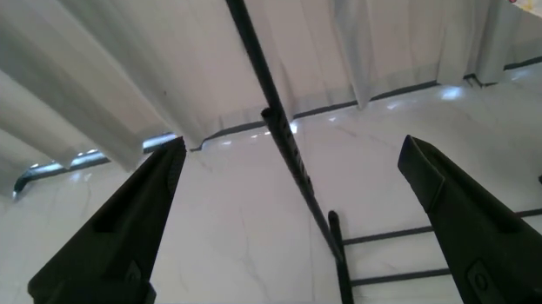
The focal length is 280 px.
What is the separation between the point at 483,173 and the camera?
102.3 cm

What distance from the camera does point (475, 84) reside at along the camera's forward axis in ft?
4.17

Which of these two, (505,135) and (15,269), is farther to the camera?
(15,269)

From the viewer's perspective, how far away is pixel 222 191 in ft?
4.51

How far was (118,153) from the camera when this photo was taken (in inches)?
63.89

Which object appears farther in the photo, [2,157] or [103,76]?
[2,157]

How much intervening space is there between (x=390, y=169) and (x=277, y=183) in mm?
489

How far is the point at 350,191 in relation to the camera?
3.798ft

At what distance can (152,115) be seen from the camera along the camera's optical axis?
1.55 meters

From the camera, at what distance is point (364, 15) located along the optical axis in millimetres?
1152

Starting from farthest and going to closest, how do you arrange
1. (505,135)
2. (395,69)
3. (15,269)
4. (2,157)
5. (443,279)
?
(2,157) → (15,269) → (395,69) → (505,135) → (443,279)

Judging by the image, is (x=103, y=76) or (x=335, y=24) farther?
(x=103, y=76)

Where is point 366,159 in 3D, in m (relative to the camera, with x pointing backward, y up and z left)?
(-1.226, -0.032, -0.417)

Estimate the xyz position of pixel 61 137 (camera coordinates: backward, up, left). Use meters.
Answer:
(-1.717, 0.088, 1.288)

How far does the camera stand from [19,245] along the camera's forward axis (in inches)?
63.71

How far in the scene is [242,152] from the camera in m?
1.49

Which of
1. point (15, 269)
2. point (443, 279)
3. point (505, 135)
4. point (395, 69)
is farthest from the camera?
point (15, 269)

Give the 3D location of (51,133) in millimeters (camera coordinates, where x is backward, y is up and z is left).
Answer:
(-1681, 112, 1319)

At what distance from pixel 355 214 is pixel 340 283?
27.4 cm

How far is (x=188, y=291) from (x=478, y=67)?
1.55 meters

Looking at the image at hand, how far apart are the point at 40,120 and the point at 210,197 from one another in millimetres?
1123

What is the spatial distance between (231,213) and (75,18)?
38.95 inches

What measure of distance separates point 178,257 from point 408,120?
3.922 feet
